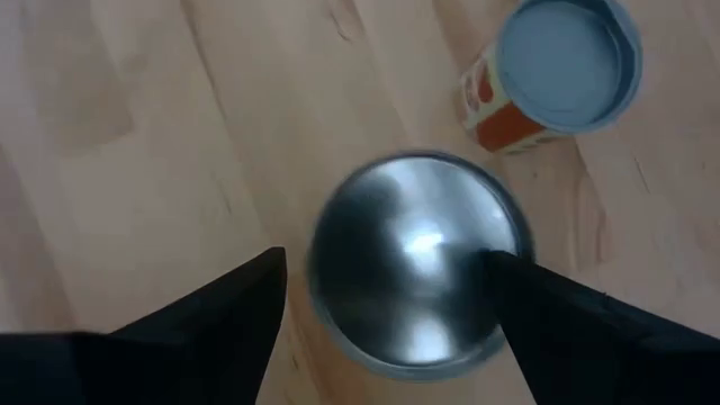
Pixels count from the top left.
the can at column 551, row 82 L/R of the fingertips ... right
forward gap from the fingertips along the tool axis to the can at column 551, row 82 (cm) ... 7.2
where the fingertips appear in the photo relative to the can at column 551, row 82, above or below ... below
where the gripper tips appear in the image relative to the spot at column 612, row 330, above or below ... above
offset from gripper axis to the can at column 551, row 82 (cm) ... right 7.3 / up 5.2
